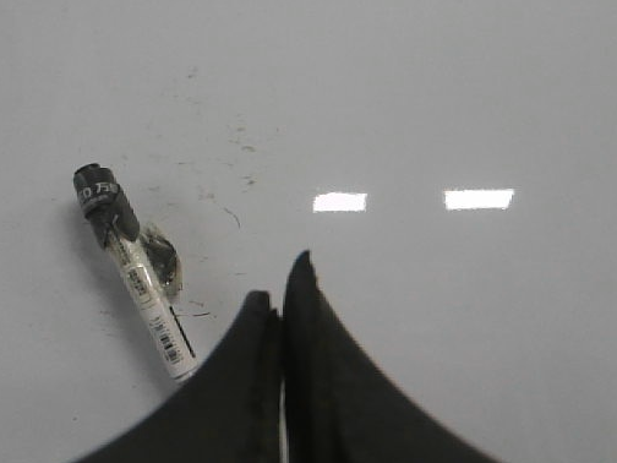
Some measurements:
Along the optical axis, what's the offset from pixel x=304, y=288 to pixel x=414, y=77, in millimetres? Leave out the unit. 221
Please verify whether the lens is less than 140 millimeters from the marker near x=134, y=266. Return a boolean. False
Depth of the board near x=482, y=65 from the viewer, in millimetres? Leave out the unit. 331
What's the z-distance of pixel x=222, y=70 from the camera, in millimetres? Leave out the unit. 322
